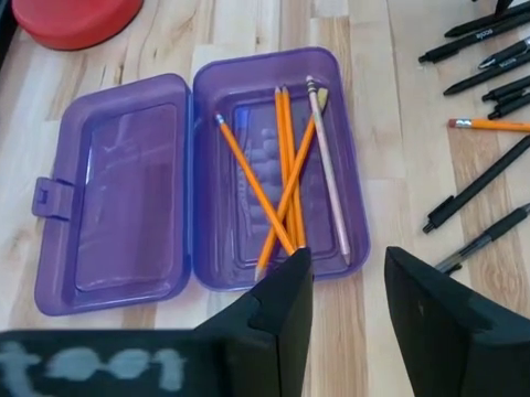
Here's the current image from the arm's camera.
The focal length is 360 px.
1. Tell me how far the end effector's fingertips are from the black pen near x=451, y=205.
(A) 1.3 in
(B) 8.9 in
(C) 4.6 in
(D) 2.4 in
(B)
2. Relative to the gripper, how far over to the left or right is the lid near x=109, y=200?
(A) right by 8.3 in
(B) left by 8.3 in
(B)
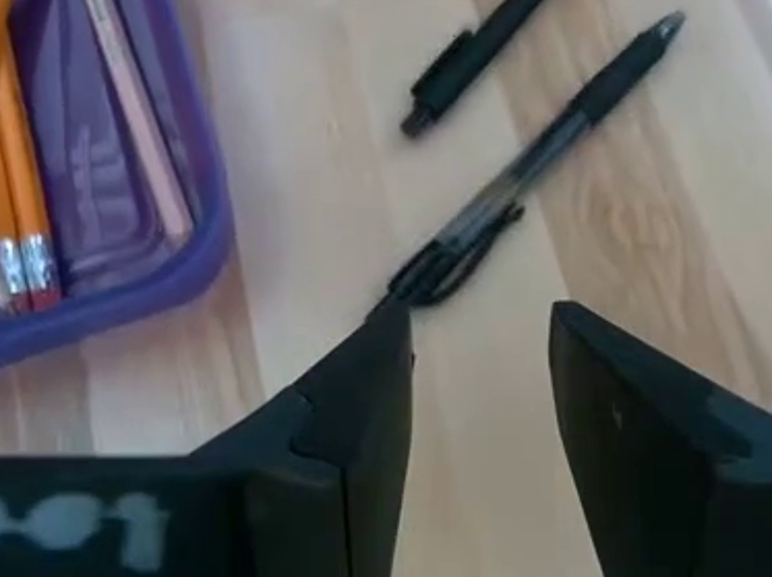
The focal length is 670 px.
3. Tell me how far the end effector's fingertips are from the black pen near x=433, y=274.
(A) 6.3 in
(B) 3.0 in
(B)
